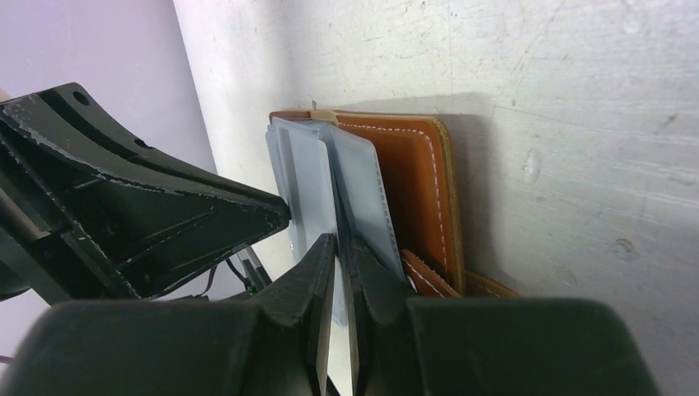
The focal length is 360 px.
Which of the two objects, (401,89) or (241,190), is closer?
(401,89)

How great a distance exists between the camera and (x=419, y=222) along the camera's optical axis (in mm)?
106

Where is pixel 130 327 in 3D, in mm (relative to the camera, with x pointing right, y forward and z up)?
(-20, 32, -12)

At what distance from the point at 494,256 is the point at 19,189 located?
0.552 feet

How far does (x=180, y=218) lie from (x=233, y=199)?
0.026 meters

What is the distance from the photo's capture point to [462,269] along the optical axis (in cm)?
9.7

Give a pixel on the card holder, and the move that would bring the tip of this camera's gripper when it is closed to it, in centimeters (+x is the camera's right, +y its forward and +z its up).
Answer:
[417, 186], offset (2.3, -4.8, 2.1)

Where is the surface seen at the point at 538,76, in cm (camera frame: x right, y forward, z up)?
(3.6, 6.6, 2.3)

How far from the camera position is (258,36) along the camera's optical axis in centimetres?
21.4

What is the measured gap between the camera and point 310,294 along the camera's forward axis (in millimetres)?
84

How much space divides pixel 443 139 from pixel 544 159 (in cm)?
2.5

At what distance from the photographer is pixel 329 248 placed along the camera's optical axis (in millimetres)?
126

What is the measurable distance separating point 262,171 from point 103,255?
0.165 metres

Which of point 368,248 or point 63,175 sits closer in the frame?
point 368,248

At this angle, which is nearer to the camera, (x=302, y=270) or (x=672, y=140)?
(x=672, y=140)

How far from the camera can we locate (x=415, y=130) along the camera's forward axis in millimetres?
95

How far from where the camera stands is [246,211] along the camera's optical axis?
7.00 inches

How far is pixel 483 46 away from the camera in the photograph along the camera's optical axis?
7.5cm
